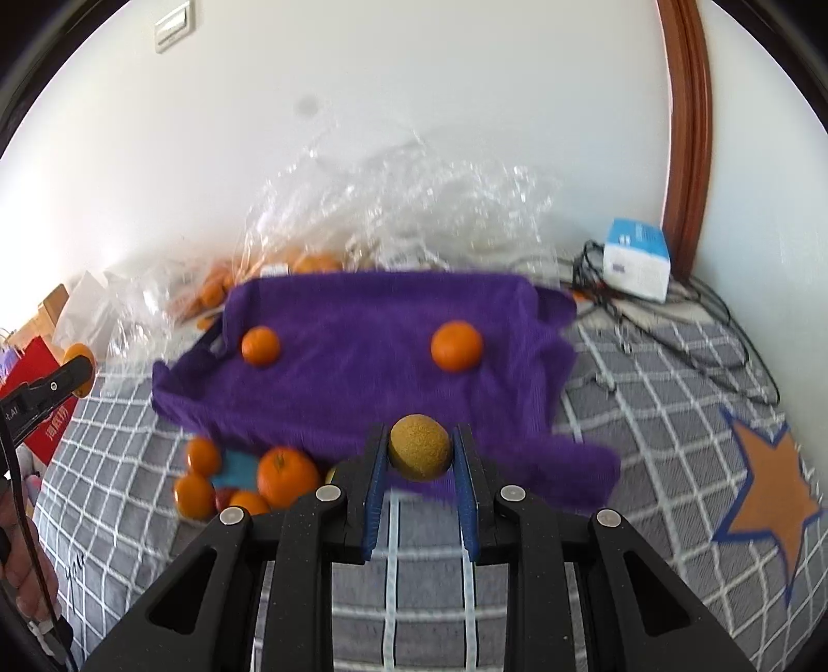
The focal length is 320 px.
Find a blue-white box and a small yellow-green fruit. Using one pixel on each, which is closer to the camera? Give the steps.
Blue-white box: pixel (636, 257), depth ~ 29.8 cm
Small yellow-green fruit: pixel (420, 444), depth ~ 10.9 cm
Depths: 10.9 < 29.8
Closer to the camera: small yellow-green fruit
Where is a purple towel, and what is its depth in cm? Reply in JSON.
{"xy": [355, 365], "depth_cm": 27.4}
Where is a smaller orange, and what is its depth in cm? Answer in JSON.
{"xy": [260, 344], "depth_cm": 27.4}
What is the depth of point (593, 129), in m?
0.33
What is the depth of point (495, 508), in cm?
7.4
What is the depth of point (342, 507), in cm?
7.3
